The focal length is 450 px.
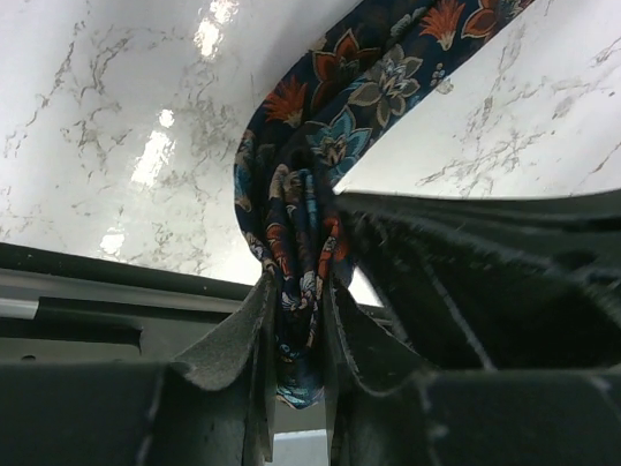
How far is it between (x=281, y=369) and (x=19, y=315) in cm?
14.5

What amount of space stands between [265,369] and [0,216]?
14.2 cm

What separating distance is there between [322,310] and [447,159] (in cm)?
15.6

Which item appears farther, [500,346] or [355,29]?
[355,29]

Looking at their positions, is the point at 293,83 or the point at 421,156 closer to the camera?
the point at 293,83

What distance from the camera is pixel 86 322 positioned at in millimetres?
218

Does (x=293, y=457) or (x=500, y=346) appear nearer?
(x=500, y=346)

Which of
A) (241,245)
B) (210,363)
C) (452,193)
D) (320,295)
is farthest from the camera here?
(452,193)

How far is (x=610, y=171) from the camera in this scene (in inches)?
12.73

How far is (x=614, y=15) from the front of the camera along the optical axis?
0.746 ft

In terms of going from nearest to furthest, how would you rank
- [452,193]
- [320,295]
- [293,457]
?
[320,295]
[452,193]
[293,457]

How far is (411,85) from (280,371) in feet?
0.414

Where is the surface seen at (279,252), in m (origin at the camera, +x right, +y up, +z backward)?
(-0.009, -0.006, -0.134)

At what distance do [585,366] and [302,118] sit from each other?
0.125 meters

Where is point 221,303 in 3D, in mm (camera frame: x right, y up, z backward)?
(-49, -39, -252)

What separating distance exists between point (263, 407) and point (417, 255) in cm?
7.3

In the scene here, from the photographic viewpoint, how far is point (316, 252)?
136 mm

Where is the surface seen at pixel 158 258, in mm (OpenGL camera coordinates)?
(-72, -12, -213)

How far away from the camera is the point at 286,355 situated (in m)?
0.122

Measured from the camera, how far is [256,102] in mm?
181

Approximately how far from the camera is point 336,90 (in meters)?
0.181

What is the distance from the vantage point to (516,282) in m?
0.118

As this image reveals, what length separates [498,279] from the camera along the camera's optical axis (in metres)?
0.122
